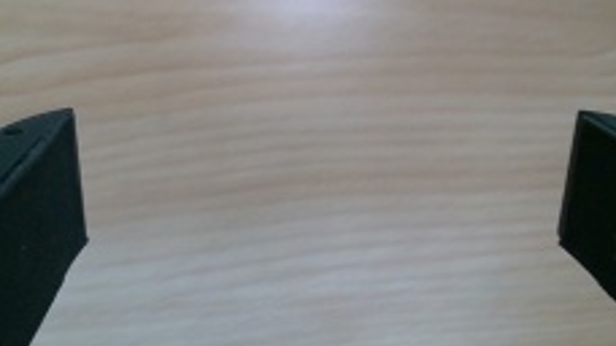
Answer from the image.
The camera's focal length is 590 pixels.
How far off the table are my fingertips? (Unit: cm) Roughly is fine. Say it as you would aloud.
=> five centimetres
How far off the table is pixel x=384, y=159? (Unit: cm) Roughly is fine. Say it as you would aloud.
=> zero centimetres
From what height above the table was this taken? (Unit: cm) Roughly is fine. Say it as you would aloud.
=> fourteen centimetres
